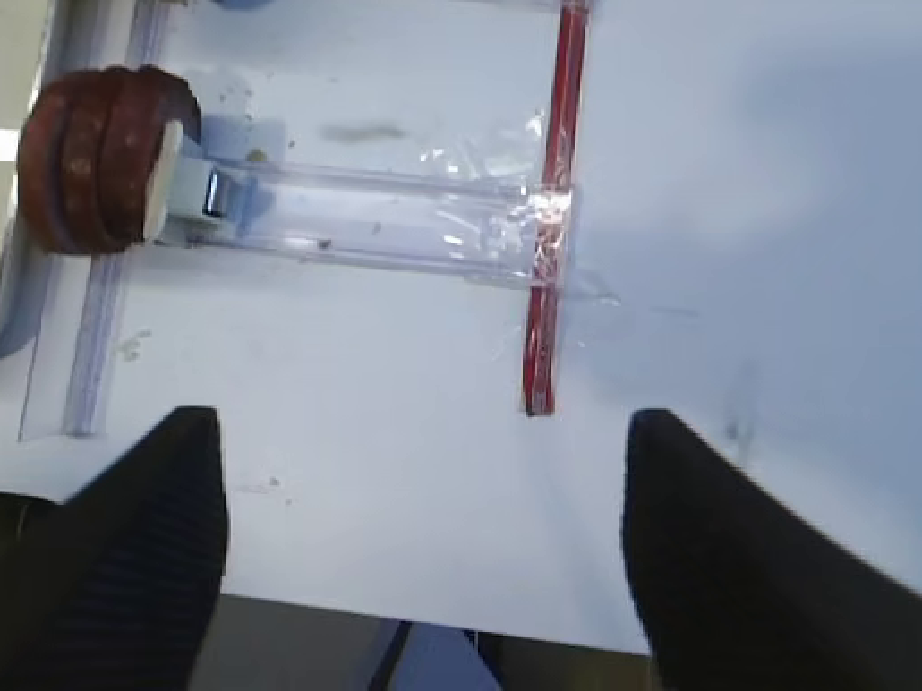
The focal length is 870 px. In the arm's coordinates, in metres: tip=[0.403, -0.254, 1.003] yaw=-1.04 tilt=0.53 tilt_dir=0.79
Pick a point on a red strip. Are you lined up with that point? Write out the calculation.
Red strip: pixel (546, 298)
Where the gripper would land: (502, 397)
Gap right in the picture: about 0.016 m
Gap up in the picture: about 0.036 m
Picture right, in the arm's axes = (cos(yaw), sin(yaw)) = (cos(-1.04), sin(-1.04)) = (0.506, -0.862)
Picture up, in the arm's axes = (-sin(yaw), cos(yaw)) = (0.862, 0.506)
Move = gap right * picture right + gap up * picture up = 0.016 * (0.506, -0.862) + 0.036 * (0.862, 0.506) = (0.039, 0.004) m
Target = tip + move = (0.403, -0.254) + (0.039, 0.004) = (0.442, -0.250) m
Distance to move = sqrt(0.039^2 + 0.004^2) = 0.039 m
Lined up (within 0.02 m)? 0.039 >= 0.02, so no
